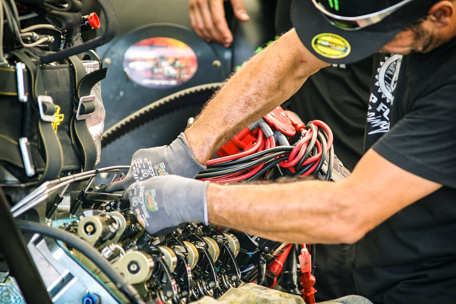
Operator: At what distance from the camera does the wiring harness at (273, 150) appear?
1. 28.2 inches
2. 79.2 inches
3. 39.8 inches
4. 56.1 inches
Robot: 4
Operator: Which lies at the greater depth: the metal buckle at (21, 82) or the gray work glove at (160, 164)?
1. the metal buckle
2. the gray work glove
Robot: 2
